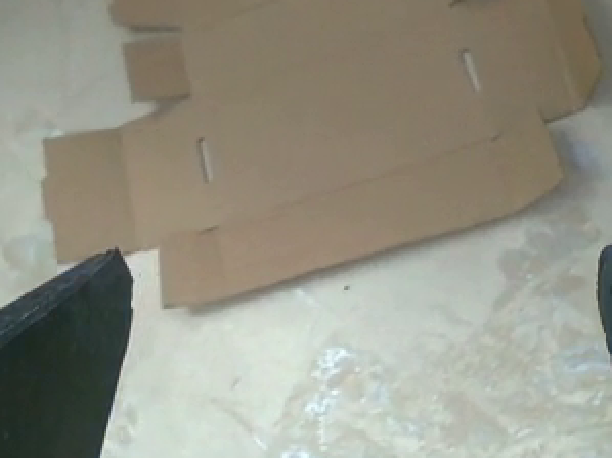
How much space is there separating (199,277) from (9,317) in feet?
1.278

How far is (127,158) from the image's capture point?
0.537m

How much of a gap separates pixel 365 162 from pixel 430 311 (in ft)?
0.323

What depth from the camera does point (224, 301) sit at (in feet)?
1.622

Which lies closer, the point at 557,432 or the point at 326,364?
the point at 557,432

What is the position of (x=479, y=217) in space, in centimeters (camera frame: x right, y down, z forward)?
(10.0, -0.7, 45.5)

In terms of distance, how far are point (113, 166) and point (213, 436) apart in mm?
187

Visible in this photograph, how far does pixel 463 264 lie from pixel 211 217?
0.160 meters

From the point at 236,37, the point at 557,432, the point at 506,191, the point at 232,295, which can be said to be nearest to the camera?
the point at 557,432

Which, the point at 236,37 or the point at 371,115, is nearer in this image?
the point at 371,115

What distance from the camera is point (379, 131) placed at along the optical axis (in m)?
0.486

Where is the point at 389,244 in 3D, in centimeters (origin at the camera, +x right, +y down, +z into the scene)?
(4.9, 0.9, 46.8)

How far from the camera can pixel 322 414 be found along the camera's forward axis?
46.1 centimetres

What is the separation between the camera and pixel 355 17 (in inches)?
20.02

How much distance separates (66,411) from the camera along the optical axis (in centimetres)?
12.2

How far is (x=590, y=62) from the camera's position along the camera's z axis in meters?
0.425

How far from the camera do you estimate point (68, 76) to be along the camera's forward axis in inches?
22.31

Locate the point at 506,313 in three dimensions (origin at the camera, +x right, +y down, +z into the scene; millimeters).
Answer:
(111, 47, 441)

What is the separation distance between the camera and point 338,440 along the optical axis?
17.92 inches

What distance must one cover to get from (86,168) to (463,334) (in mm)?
271

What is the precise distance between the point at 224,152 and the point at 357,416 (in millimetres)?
184

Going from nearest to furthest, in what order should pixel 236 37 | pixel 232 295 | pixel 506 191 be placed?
pixel 506 191 → pixel 232 295 → pixel 236 37
